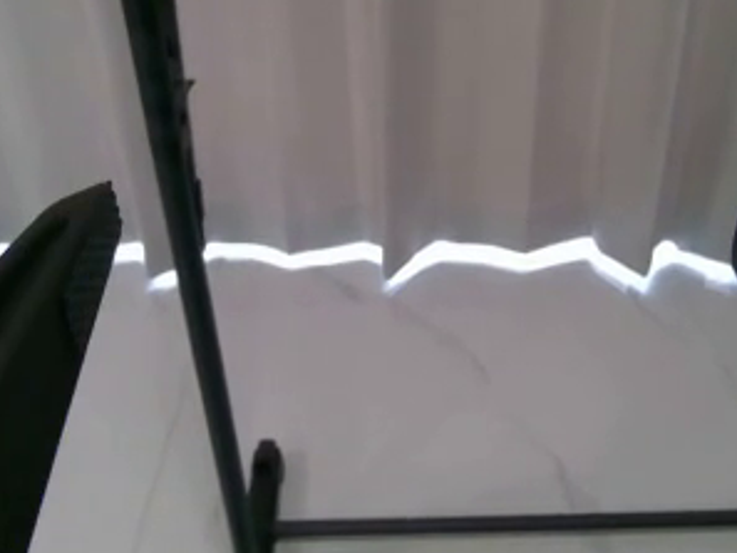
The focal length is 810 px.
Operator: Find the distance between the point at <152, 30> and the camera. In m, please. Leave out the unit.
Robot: 0.52
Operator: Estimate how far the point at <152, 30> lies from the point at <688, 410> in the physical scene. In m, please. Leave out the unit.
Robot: 0.91
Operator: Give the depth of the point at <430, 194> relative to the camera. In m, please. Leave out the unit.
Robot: 1.38
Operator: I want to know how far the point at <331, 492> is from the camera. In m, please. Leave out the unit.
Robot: 1.03
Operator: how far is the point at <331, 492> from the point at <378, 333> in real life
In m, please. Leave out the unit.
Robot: 0.31
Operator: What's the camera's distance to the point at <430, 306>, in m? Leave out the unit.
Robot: 1.32
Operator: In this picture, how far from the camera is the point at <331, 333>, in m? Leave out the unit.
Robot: 1.28
